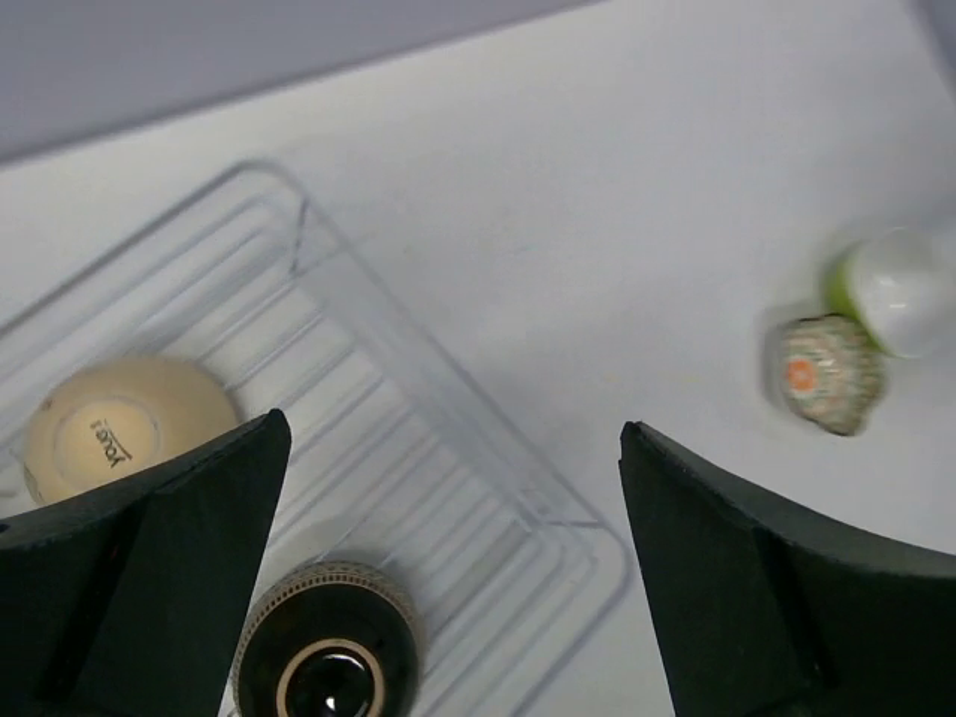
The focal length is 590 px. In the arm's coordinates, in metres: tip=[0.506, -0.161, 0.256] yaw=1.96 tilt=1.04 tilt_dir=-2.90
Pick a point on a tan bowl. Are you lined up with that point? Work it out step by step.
Tan bowl: at (127, 414)
Going straight down, the gripper lands at: (377, 440)
Offset right in the picture ≈ -0.126 m
Offset up in the picture ≈ 0.009 m
Picture right, in the arm's axes = (cos(yaw), sin(yaw)) = (cos(1.96), sin(1.96)) = (-0.379, 0.925)
Picture up, in the arm's axes = (-sin(yaw), cos(yaw)) = (-0.925, -0.379)
Move = offset right × picture right + offset up × picture up = -0.126 × (-0.379, 0.925) + 0.009 × (-0.925, -0.379) = (0.039, -0.120) m
Goal = tip + move = (0.506, -0.161) + (0.039, -0.120) = (0.545, -0.281) m
Length of the move = √(0.039² + (-0.120)²) = 0.126 m
Lined up (within 0.02 m)? 0.126 ≥ 0.02, so no
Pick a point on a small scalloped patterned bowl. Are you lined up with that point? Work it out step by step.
Small scalloped patterned bowl: at (831, 377)
Going straight down, the gripper lands at: (377, 440)
Offset right in the picture ≈ 0.358 m
Offset up in the picture ≈ 0.053 m
Picture right, in the arm's axes = (cos(yaw), sin(yaw)) = (cos(1.96), sin(1.96)) = (-0.379, 0.925)
Picture up, in the arm's axes = (-sin(yaw), cos(yaw)) = (-0.925, -0.379)
Move = offset right × picture right + offset up × picture up = 0.358 × (-0.379, 0.925) + 0.053 × (-0.925, -0.379) = (-0.185, 0.311) m
Goal = tip + move = (0.506, -0.161) + (-0.185, 0.311) = (0.321, 0.150) m
Length of the move = √((-0.185)² + 0.311²) = 0.362 m
Lined up (within 0.02 m)? 0.362 ≥ 0.02, so no
